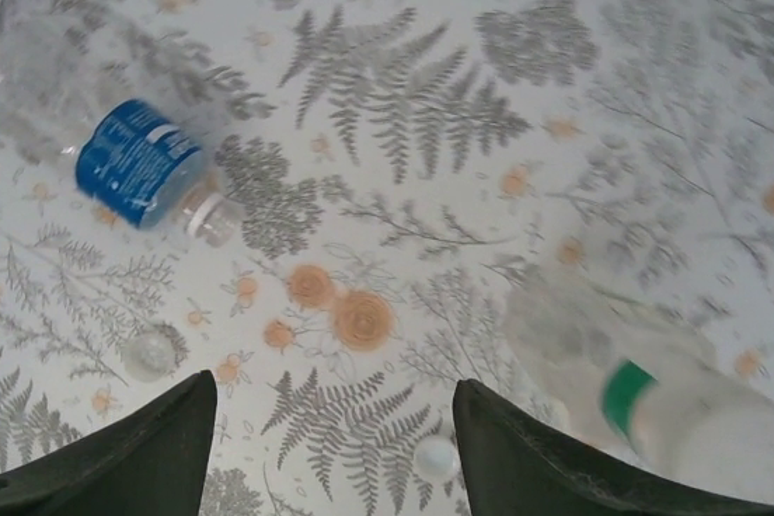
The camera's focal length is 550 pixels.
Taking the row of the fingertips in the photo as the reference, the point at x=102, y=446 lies below it.
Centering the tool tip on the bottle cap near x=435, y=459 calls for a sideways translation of 6.7 cm to the right.
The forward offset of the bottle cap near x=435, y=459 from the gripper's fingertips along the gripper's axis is 9.0 cm.
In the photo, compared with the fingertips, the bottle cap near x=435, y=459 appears lower.
